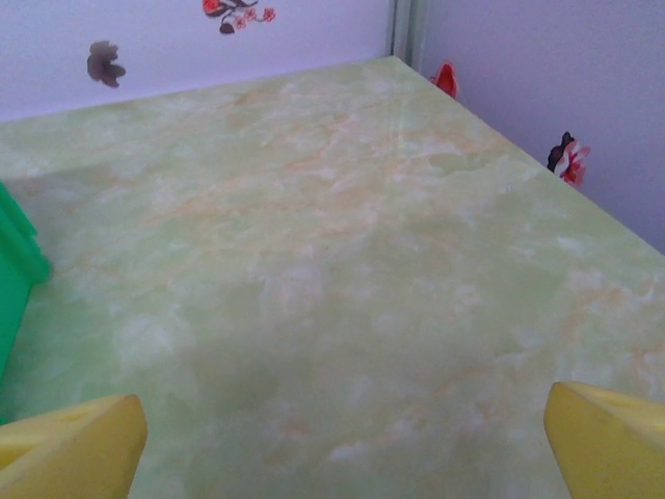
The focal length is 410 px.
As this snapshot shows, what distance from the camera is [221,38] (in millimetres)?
404

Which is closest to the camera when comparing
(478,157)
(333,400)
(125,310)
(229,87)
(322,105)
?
(333,400)

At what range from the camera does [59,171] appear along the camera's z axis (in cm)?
29.5

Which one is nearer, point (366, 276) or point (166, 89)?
point (366, 276)

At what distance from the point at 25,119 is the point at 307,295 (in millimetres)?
325

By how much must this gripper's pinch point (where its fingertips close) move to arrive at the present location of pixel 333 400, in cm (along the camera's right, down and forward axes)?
(-0.3, 2.7, 7.8)

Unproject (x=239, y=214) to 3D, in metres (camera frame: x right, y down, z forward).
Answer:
(-0.061, -0.023, 0.257)

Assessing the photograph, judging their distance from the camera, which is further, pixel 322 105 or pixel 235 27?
pixel 235 27

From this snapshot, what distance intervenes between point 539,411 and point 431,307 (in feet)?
0.21

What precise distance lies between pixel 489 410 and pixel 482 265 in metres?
0.08

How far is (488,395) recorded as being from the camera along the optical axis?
0.562 ft

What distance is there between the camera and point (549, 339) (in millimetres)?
190

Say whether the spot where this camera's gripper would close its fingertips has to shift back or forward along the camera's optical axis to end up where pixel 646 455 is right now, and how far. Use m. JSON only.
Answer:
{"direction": "back", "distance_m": 0.029}

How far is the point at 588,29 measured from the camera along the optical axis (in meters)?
0.28

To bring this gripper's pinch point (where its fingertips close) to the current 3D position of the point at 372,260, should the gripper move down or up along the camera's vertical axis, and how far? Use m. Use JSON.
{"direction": "up", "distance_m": 0.031}

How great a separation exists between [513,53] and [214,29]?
0.28 m

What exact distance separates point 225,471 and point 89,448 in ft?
0.29

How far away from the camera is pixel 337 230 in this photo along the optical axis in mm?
246

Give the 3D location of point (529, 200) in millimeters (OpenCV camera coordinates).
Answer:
(128, -33, 265)

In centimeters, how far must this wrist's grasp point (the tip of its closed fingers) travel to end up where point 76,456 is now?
5.3

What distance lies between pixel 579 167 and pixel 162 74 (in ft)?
1.29

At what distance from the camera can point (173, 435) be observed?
0.527ft

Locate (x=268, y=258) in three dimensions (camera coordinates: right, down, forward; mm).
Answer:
(-38, 5, 230)

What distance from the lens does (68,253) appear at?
234mm

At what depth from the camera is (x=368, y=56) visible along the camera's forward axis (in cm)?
47.2

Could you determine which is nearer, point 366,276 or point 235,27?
point 366,276

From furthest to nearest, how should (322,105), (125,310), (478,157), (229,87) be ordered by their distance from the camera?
(229,87) → (322,105) → (478,157) → (125,310)
